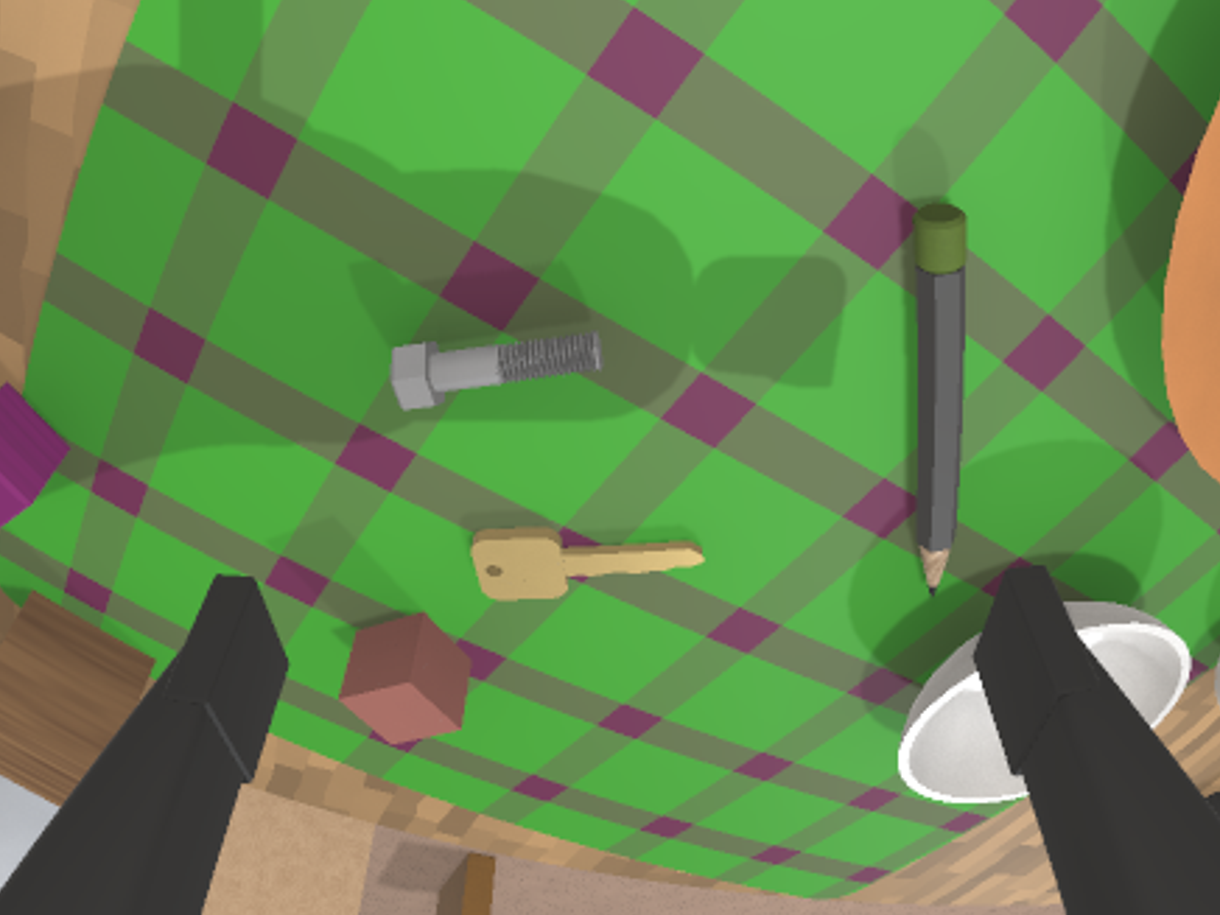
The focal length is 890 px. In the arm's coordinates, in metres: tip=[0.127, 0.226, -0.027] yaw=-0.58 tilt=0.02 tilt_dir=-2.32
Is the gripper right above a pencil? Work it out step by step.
Pencil: pixel (938, 379)
Going straight down, the gripper lands at: (629, 360)
Offset right in the image: about 0.062 m
Offset up in the image: about 0.000 m
Image right, in the arm's axes = (cos(yaw), sin(yaw)) = (cos(-0.58), sin(-0.58)) = (0.836, -0.548)
Image up, in the arm's axes = (-sin(yaw), cos(yaw)) = (0.548, 0.836)
Move = offset right * image right + offset up * image up = 0.062 * (0.836, -0.548) + 0.000 * (0.548, 0.836) = (0.052, -0.034) m
Target = tip + move = (0.127, 0.226) + (0.052, -0.034) = (0.179, 0.192) m
Length of the move = sqrt(0.052^2 + (-0.034)^2) = 0.062 m
Lined up (within 0.02 m)? 0.062 >= 0.02, so no
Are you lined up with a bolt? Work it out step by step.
Bolt: pixel (485, 365)
Going straight down, the gripper lands at: (629, 360)
Offset right in the image: about -0.027 m
Offset up in the image: about 0.005 m
Image right, in the arm's axes = (cos(yaw), sin(yaw)) = (cos(-0.58), sin(-0.58)) = (0.836, -0.548)
Image up, in the arm's axes = (-sin(yaw), cos(yaw)) = (0.548, 0.836)
Move = offset right * image right + offset up * image up = -0.027 * (0.836, -0.548) + 0.005 * (0.548, 0.836) = (-0.020, 0.019) m
Target = tip + move = (0.127, 0.226) + (-0.020, 0.019) = (0.107, 0.245) m
Length of the move = sqrt((-0.020)^2 + 0.019^2) = 0.028 m
Lined up (within 0.02 m)? 0.028 >= 0.02, so no
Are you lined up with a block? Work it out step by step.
Block: pixel (407, 678)
Going straight down, the gripper lands at: (629, 360)
Offset right in the image: about -0.055 m
Offset up in the image: about -0.080 m
Image right, in the arm's axes = (cos(yaw), sin(yaw)) = (cos(-0.58), sin(-0.58)) = (0.836, -0.548)
Image up, in the arm's axes = (-sin(yaw), cos(yaw)) = (0.548, 0.836)
Move = offset right * image right + offset up * image up = -0.055 * (0.836, -0.548) + (-0.080) * (0.548, 0.836) = (-0.090, -0.037) m
Target = tip + move = (0.127, 0.226) + (-0.090, -0.037) = (0.037, 0.189) m
Length of the move = sqrt((-0.090)^2 + (-0.037)^2) = 0.097 m
Lined up (within 0.02 m)? 0.097 >= 0.02, so no
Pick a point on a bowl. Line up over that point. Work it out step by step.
Bowl: pixel (966, 731)
Going straight down, the gripper lands at: (629, 360)
Offset right in the image: about 0.105 m
Offset up in the image: about -0.136 m
Image right, in the arm's axes = (cos(yaw), sin(yaw)) = (cos(-0.58), sin(-0.58)) = (0.836, -0.548)
Image up, in the arm's axes = (-sin(yaw), cos(yaw)) = (0.548, 0.836)
Move = offset right * image right + offset up * image up = 0.105 * (0.836, -0.548) + (-0.136) * (0.548, 0.836) = (0.013, -0.171) m
Target = tip + move = (0.127, 0.226) + (0.013, -0.171) = (0.140, 0.055) m
Length of the move = sqrt(0.013^2 + (-0.171)^2) = 0.171 m
Lined up already (within 0.02 m)? 0.171 >= 0.02, so no
